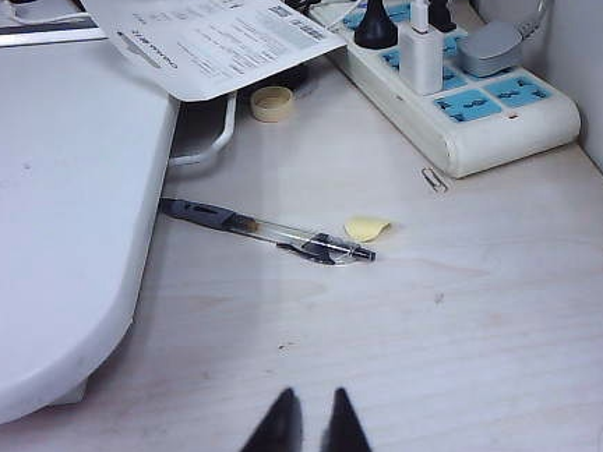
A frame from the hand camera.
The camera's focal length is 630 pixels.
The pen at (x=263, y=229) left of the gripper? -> Yes
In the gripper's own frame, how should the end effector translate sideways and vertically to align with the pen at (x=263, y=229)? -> Left by 6.0 cm / down by 14.4 cm
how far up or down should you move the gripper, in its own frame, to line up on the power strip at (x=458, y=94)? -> Down by 10.3 cm
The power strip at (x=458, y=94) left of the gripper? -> No
